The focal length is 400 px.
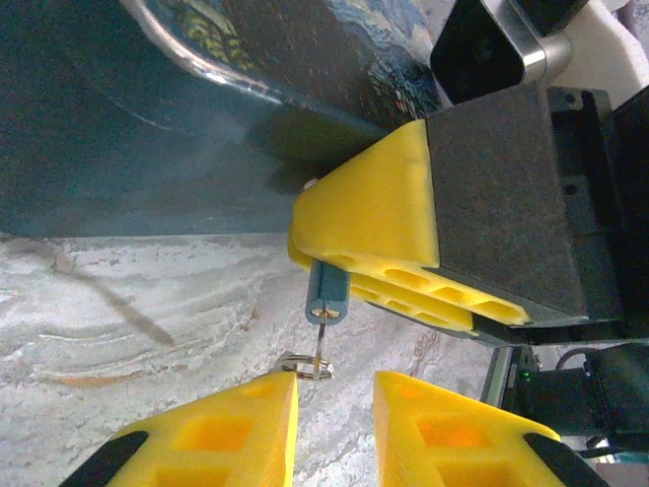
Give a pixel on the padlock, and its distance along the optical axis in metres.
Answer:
(327,290), 0.100 metres

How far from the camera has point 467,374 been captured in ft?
1.074

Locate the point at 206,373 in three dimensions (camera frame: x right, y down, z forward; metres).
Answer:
(-0.042, 0.044, 0.136)

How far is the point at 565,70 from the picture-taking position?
12.9cm

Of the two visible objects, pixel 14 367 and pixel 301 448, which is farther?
pixel 301 448

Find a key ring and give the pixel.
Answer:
(304, 363)

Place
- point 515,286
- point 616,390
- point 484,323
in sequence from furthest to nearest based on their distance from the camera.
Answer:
point 616,390
point 484,323
point 515,286

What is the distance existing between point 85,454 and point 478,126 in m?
0.124

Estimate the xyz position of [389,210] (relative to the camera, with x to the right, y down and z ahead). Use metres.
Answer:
(0.013, -0.007, 0.088)

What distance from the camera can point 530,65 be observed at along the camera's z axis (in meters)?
0.124

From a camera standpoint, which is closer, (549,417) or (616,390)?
(616,390)

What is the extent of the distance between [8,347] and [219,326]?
0.206 feet

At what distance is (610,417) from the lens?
34.3 centimetres

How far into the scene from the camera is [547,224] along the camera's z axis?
78mm

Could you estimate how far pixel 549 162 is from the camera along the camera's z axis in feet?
0.253

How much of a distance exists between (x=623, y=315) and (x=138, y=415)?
0.129m

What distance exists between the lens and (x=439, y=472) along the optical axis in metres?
0.056

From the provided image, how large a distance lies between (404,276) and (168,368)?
0.271 ft

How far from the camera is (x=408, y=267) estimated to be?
0.084 metres
